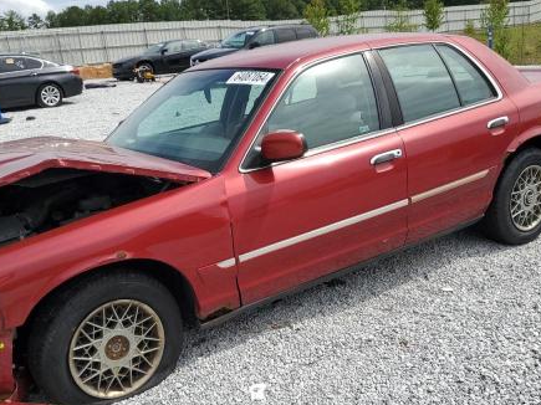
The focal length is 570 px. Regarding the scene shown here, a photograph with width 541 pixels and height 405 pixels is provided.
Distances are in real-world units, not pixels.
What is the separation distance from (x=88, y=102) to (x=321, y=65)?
42.3ft

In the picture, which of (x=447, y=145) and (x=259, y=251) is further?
(x=447, y=145)

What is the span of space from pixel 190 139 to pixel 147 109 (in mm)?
685

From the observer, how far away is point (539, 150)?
14.1 feet

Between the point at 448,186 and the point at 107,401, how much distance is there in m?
2.48

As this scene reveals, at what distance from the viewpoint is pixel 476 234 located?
4.62 metres

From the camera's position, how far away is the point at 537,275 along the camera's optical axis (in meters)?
3.93

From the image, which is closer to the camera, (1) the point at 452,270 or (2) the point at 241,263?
(2) the point at 241,263

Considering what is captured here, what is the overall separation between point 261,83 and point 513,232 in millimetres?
2275

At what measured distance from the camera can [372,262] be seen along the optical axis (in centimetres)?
365

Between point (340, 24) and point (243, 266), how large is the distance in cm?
3120

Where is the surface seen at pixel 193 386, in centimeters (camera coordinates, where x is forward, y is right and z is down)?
(295, -40, 97)

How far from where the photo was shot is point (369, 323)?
346 centimetres

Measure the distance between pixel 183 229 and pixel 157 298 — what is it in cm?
37

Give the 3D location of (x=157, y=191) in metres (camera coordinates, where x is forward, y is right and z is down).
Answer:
(2.96, -0.59, -0.06)

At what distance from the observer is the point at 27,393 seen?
274cm

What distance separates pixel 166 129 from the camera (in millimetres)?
3665

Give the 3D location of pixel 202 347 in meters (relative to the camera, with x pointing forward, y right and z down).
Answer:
(3.34, -0.41, 0.86)

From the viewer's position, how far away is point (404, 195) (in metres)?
3.59

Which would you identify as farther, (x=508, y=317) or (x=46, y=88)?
(x=46, y=88)

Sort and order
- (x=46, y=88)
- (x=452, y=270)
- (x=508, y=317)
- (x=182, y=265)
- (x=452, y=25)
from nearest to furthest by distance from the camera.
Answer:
(x=182, y=265) → (x=508, y=317) → (x=452, y=270) → (x=46, y=88) → (x=452, y=25)

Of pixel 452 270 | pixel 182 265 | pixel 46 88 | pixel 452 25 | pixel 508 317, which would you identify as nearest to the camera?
pixel 182 265

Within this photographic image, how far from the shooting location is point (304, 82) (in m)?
3.36
